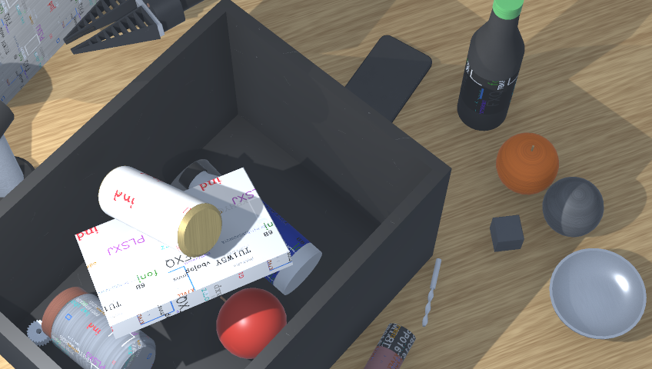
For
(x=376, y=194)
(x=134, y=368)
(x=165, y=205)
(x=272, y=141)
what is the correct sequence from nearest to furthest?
(x=165, y=205) → (x=134, y=368) → (x=376, y=194) → (x=272, y=141)

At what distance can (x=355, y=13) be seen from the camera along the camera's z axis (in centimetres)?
152.8

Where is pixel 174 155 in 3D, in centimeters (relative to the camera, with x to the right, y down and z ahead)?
(-17.1, -3.3, 139.0)

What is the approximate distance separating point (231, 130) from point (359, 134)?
0.25 metres

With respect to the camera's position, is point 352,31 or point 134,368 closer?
point 134,368

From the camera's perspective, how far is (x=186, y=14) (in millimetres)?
1526

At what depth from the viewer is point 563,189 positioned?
1.35m

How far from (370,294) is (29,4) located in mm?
511

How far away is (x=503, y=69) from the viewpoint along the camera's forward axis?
4.371ft

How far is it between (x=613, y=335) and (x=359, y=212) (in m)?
0.31

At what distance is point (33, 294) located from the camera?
1.33m

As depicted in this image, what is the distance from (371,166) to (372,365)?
210 mm

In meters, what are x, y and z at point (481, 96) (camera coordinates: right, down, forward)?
(0.175, -0.099, 1.388)

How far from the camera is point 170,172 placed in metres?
1.41

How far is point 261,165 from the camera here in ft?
4.70

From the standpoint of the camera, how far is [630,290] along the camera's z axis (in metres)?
1.36

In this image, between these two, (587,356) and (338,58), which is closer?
(587,356)
